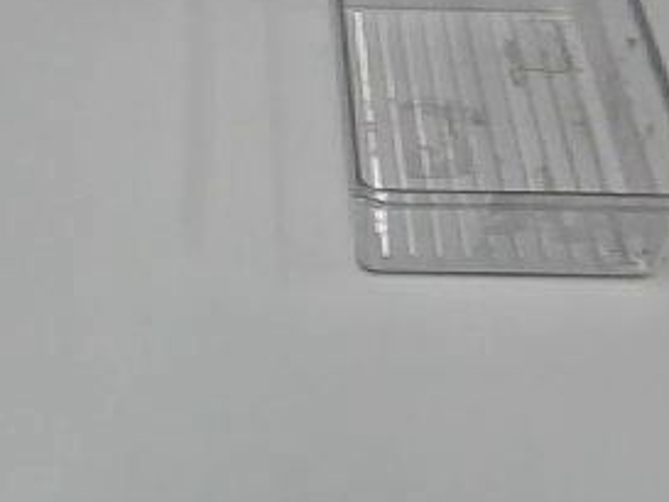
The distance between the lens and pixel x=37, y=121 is 52 cm.
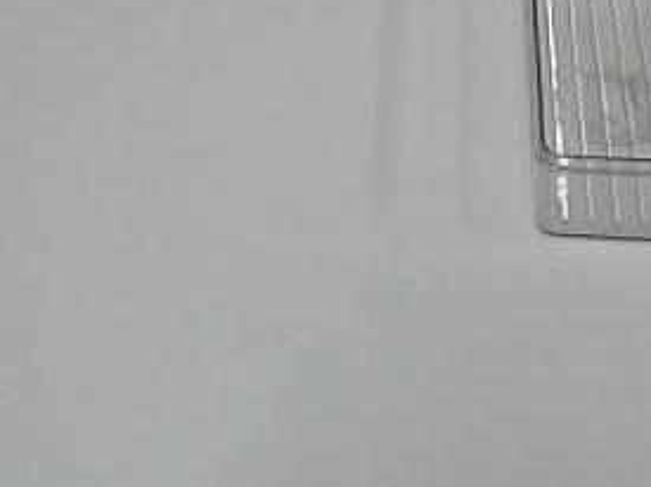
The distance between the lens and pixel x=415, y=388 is 42 cm.
